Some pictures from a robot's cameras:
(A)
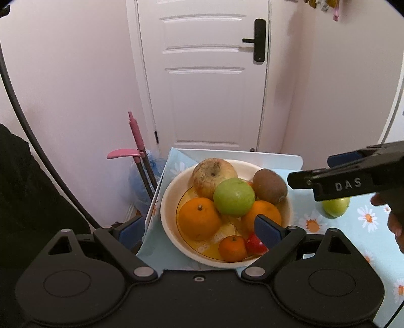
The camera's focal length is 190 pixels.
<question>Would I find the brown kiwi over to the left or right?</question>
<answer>Right</answer>
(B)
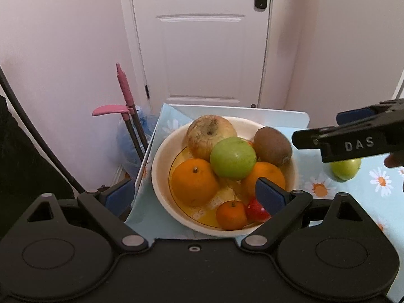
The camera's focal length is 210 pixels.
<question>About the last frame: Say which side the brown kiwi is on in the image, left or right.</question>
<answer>Right</answer>
